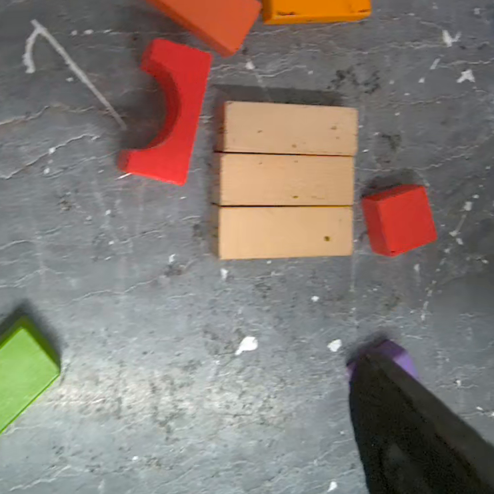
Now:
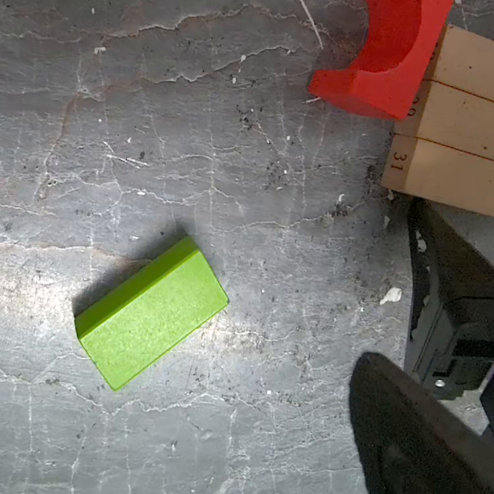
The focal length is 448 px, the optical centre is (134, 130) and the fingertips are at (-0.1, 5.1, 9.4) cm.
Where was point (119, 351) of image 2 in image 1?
out of view
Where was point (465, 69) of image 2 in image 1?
[253, 134]
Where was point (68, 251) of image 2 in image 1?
out of view
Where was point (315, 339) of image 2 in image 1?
[174, 397]
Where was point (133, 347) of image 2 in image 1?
out of view
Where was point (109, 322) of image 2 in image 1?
out of view
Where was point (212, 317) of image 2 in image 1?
[52, 388]
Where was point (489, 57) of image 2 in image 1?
[276, 117]
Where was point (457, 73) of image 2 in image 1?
[246, 140]
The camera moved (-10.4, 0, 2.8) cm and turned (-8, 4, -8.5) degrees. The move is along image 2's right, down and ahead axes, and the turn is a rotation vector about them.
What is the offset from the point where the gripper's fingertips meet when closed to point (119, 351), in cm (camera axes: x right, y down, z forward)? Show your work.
Same point in image 1: out of view, so can't triangulate
Depth by eye: about 18.4 cm
Right of the camera: about -0.6 cm
Down from the camera: about 8.5 cm
From the fingertips = (right, down, depth) - fingertips = (-0.6, 8.5, 18.4) - (-0.1, 5.1, 9.4) = (-0.5, 3.4, 9.0) cm
If I closed now, would that point be between the fingertips? no
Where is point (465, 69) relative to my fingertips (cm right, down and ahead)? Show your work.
Same point in image 1: (253, 134)
Lens distortion: small
With the camera's turn undone = (253, 134) rotated by (8, -4, 8.5) degrees = (223, 87)
Parallax in x = 223 - 465 = -242 px
Pixels from centre = 223 - 134 = 89 px
Depth = (focal length * move right - pixels from centre * move ahead) / parallax = (448 * (-10.4) - 89 * 2.8) / (-242) = (-4659.2 - 249.2) / (-242) = -4908.4 / (-242) = 20.3 cm
Right of the camera: about 15.0 cm
Down from the camera: about -2.6 cm
From the fingertips = (right, down, depth) - fingertips = (15.0, -2.6, 20.3) - (-0.1, 5.1, 9.4) = (15.1, -7.7, 10.9) cm
If I closed now, would that point be between the fingertips? no
